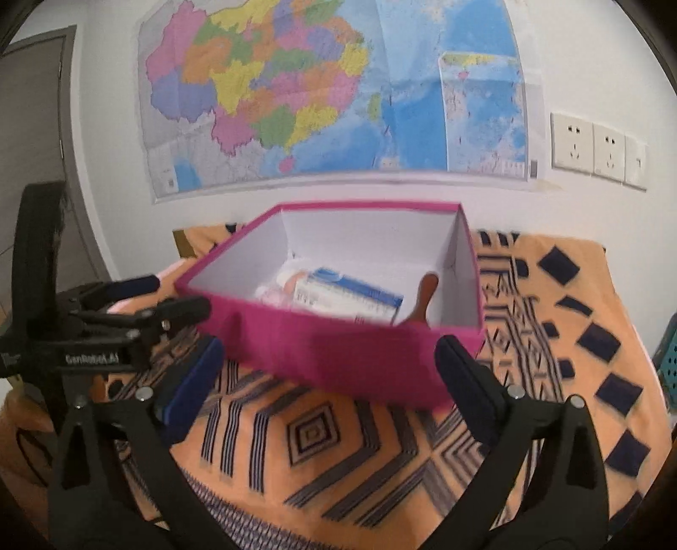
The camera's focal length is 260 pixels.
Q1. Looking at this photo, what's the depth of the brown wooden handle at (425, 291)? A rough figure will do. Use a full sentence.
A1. The brown wooden handle at (425, 291) sits 13in from the camera.

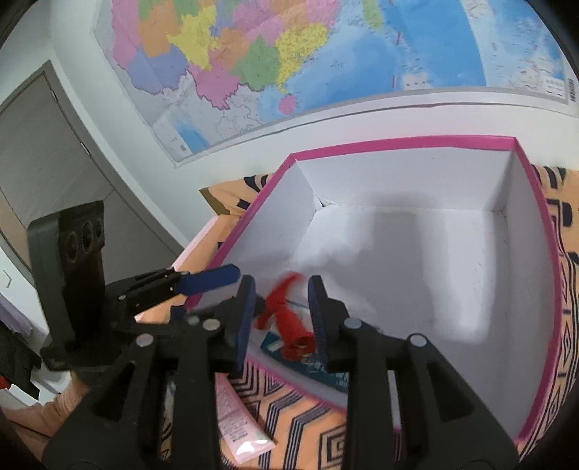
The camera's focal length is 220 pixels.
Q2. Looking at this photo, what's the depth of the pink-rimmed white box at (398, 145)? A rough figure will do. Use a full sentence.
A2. The pink-rimmed white box at (398, 145) sits 8in from the camera.

